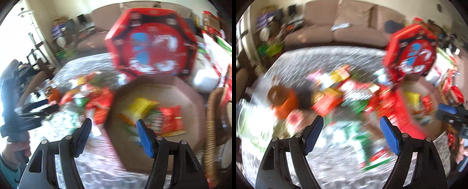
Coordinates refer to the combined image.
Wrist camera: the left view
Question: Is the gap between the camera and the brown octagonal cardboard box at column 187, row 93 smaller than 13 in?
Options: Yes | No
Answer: Yes

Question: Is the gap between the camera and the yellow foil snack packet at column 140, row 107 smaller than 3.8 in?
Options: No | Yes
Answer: No

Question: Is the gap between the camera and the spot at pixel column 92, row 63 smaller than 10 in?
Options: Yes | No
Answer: No

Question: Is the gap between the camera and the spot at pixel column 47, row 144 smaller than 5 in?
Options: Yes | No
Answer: Yes

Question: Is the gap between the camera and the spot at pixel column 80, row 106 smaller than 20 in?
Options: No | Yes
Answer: Yes

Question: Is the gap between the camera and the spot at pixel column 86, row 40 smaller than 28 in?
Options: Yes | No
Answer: No

